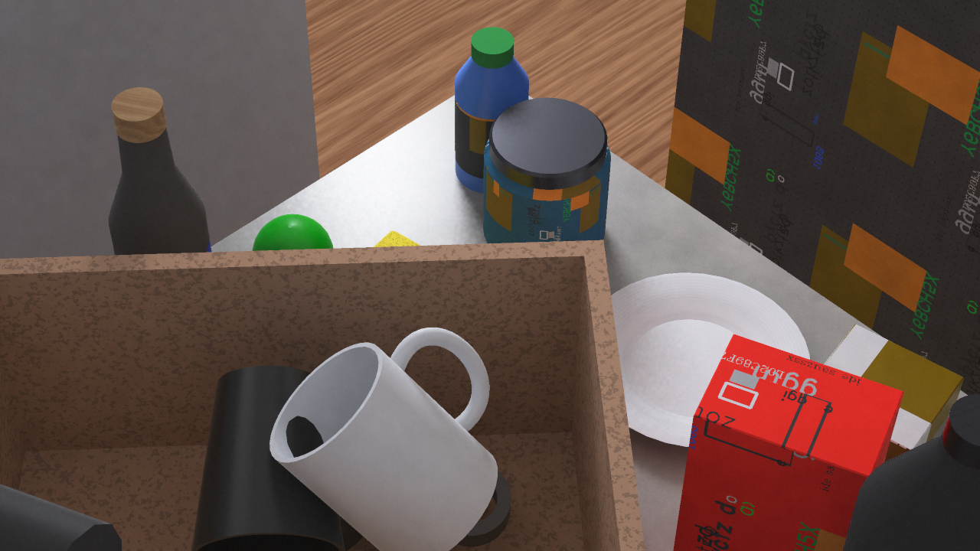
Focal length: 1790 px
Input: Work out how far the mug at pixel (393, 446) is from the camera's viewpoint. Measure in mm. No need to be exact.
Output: 943 mm
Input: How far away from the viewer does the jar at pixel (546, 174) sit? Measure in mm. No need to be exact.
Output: 1205 mm
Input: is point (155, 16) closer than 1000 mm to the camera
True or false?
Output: False
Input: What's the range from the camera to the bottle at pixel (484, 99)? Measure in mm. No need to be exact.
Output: 1265 mm
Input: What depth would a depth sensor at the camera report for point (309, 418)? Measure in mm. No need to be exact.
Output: 1004 mm
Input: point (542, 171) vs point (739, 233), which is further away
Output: Point (739, 233)
